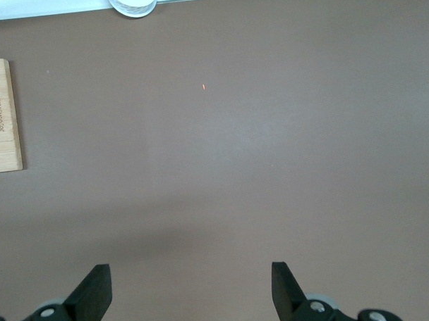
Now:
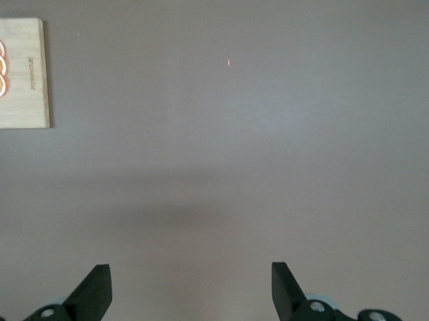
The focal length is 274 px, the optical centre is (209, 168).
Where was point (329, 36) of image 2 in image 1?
[295, 55]
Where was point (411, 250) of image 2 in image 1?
[402, 250]
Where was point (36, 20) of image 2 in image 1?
[1, 60]
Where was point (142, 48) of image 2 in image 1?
[115, 79]
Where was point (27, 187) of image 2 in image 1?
[1, 236]
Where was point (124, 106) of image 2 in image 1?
[102, 139]
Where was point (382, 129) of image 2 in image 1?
[356, 136]
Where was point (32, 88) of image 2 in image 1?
[1, 129]
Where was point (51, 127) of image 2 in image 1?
[24, 168]
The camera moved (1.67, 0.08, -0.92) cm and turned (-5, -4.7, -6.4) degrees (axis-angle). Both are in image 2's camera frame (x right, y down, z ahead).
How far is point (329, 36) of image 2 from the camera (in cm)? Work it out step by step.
In image 1: (295, 55)
Lens distortion: small
Corrected for the turn = (295, 55) rotated by (5, 4.7, 6.4) degrees = (339, 34)
Shift in x = 339 - 329 = 10 px
Pixels from centre = 339 - 209 = 130 px
Depth = (focal length * move right - pixels from centre * move ahead) / shift = (274 * 1.67 - 130 * (-0.92)) / 10 = (457.58 - (-119.6)) / 10 = 577.18 / 10 = 57.7 cm
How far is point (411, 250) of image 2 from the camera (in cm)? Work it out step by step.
In image 1: (402, 250)
Lens distortion: small
Corrected for the turn = (402, 250) rotated by (5, 4.7, 6.4) degrees = (422, 252)
Shift in x = 422 - 411 = 11 px
Pixels from centre = 422 - 209 = 213 px
Depth = (focal length * move right - pixels from centre * move ahead) / shift = (274 * 1.67 - 213 * (-0.92)) / 11 = (457.58 - (-195.96)) / 11 = 653.54 / 11 = 59.4 cm
